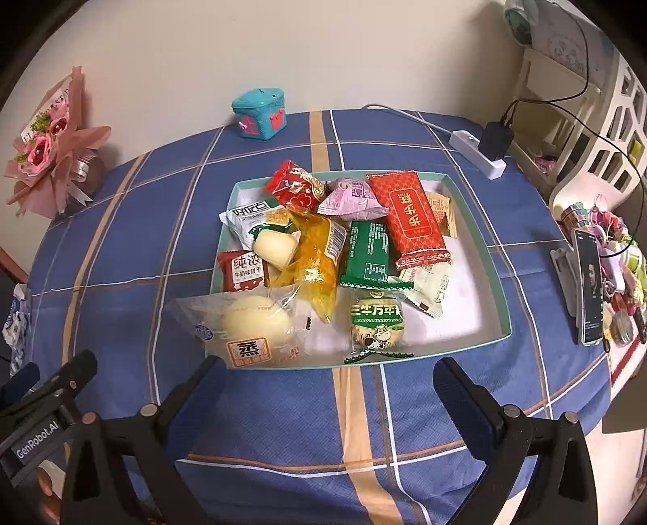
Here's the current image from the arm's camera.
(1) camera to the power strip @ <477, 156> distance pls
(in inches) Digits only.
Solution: 13.3
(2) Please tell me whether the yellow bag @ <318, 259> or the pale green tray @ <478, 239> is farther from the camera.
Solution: pale green tray
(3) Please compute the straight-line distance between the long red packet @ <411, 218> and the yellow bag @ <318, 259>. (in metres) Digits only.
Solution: 0.106
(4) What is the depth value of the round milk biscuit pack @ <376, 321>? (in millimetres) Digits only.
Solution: 209
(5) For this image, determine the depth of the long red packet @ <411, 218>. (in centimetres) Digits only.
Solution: 23.7
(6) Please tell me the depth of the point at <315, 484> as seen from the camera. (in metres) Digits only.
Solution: 0.164
